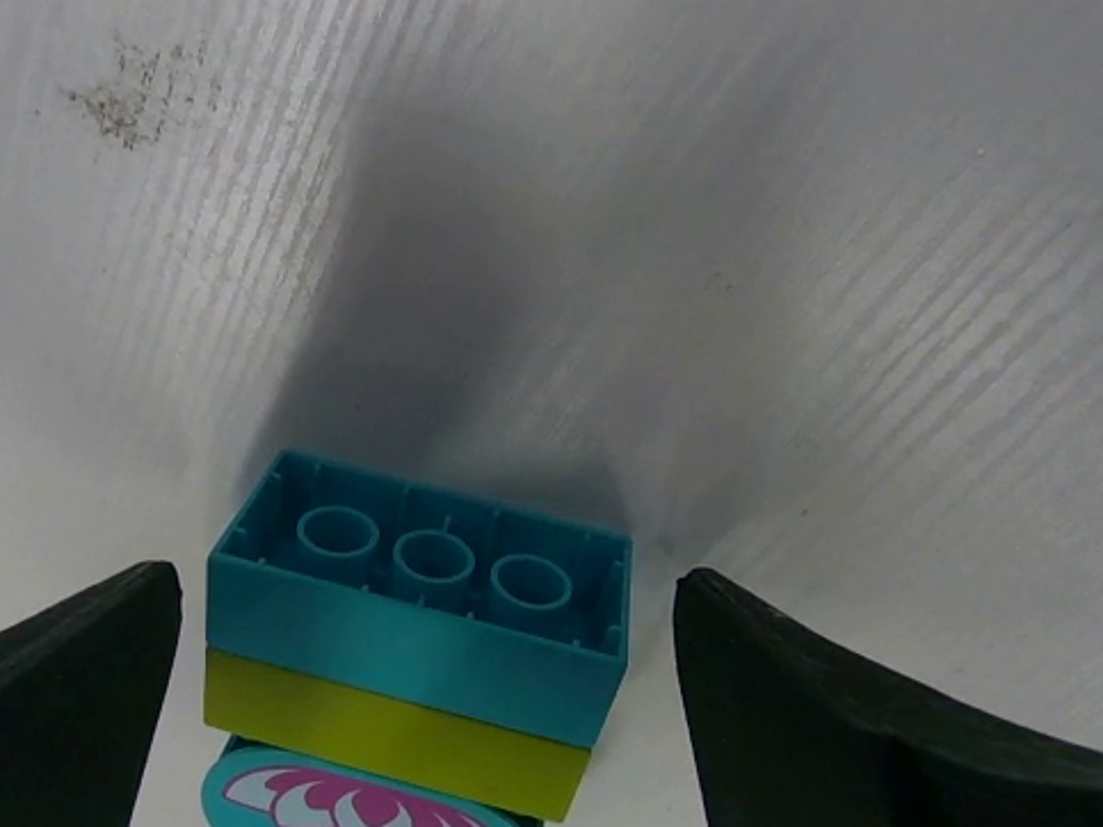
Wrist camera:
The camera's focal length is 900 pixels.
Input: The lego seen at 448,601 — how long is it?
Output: 5.9 cm
